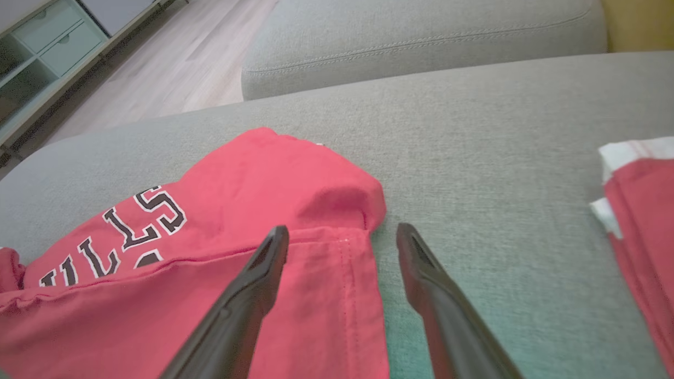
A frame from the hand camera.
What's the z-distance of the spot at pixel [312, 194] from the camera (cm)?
14 cm

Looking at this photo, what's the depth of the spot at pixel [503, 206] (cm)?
15 cm

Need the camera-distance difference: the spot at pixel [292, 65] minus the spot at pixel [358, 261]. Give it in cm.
32 cm

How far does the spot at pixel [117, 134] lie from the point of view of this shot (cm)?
37 cm

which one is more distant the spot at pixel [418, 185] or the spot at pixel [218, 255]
the spot at pixel [418, 185]

